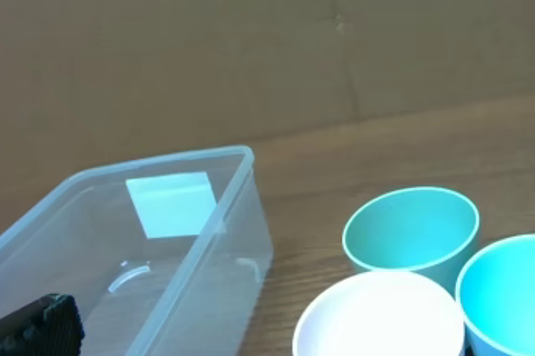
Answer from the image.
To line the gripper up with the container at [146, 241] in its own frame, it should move 0.156 m to the left and 0.210 m down.
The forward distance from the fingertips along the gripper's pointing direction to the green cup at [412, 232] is 0.201 m.
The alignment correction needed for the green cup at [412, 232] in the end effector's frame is 0.064 m to the right and 0.120 m down.
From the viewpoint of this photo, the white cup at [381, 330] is 0.236 m away.
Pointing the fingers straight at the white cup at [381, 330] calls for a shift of 0.032 m to the right and 0.109 m down.
